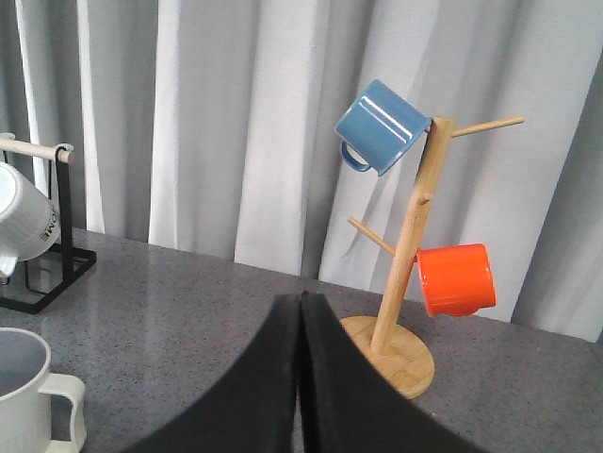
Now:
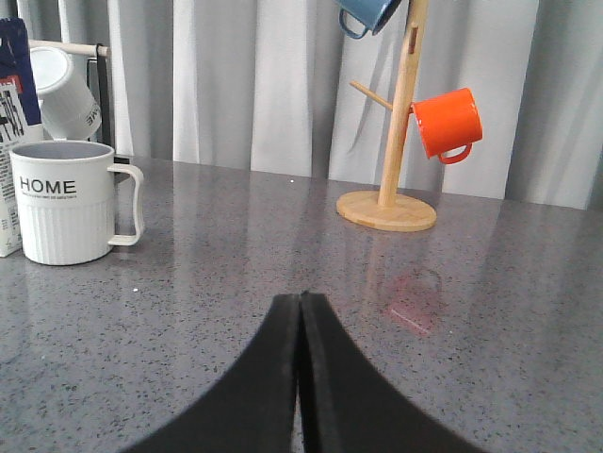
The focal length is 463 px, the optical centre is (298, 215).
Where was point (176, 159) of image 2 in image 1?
[152, 242]
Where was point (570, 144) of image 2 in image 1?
[590, 278]
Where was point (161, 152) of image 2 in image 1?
[137, 229]
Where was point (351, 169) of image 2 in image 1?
[345, 272]
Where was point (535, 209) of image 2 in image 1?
[544, 343]
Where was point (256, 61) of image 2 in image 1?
[247, 151]
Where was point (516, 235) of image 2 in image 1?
[523, 405]
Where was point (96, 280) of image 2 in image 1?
out of view
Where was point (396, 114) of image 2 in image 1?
[398, 263]
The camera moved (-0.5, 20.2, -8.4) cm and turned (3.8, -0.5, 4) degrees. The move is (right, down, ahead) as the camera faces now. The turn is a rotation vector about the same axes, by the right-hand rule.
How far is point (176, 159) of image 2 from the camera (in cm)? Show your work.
In image 1: (152, 242)
Lens distortion: small
Without the rotation = (152, 242) rotated by (-3.8, 0.5, -4) degrees = (159, 283)
Parallax in y = 283 - 159 = 124 px
Pixels from centre = 283 - 215 = 68 px
Depth = (focal length × move down - pixels from centre × move ahead) / parallax = (463 × 20.2 - 68 × (-8.4)) / 124 = (9352.6 - (-571.2)) / 124 = 9923.8 / 124 = 80.0 cm
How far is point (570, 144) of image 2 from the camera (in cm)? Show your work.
In image 1: (590, 278)
Lens distortion: small
Without the rotation = (590, 278) rotated by (-3.8, 0.5, -4) degrees = (603, 289)
Parallax in y = 289 - 144 = 145 px
Pixels from centre = 289 - 215 = 74 px
Depth = (focal length × move down - pixels from centre × move ahead) / parallax = (463 × 20.2 - 74 × (-8.4)) / 145 = (9352.6 - (-621.6)) / 145 = 9974.2 / 145 = 68.8 cm
